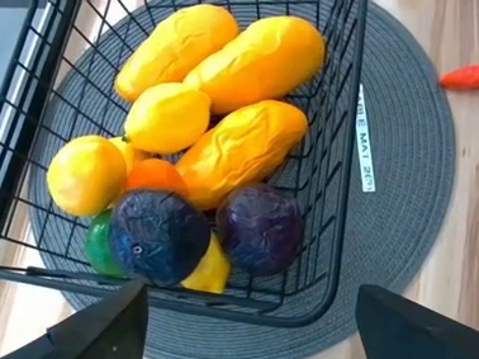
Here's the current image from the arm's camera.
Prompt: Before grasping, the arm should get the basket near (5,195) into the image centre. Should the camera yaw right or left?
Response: Left

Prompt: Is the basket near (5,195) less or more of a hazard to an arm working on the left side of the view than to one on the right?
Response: More

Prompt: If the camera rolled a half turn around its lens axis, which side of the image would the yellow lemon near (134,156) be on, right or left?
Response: Right

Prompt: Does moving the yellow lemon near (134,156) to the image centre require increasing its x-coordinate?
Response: Yes

